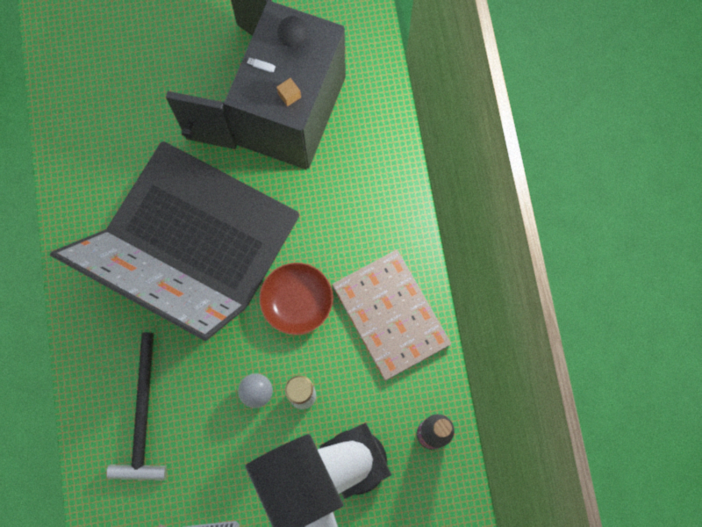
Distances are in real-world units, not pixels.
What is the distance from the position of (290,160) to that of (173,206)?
0.260m

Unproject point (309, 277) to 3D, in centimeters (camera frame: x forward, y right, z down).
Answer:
(185.9, -8.5, 2.8)

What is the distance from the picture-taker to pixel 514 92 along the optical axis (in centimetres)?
282.7

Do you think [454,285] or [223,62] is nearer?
[223,62]

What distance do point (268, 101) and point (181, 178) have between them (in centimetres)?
30.2

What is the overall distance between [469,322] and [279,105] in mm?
982

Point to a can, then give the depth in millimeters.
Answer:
(300, 392), 1685 millimeters

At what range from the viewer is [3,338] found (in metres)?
2.654

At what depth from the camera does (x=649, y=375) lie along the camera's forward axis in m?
2.628

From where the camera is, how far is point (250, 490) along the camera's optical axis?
1775 mm

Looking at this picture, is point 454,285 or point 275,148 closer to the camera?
point 275,148

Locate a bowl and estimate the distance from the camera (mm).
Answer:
(296,298), 1858 mm

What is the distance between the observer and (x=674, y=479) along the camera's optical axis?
2.562 metres

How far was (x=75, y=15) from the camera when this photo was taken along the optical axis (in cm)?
200.6

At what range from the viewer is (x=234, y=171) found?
1.924 meters

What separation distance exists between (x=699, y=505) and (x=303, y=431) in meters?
1.343

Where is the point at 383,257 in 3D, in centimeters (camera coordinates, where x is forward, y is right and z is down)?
(186.0, 6.7, -1.2)

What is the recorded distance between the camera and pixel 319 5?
2.011 meters
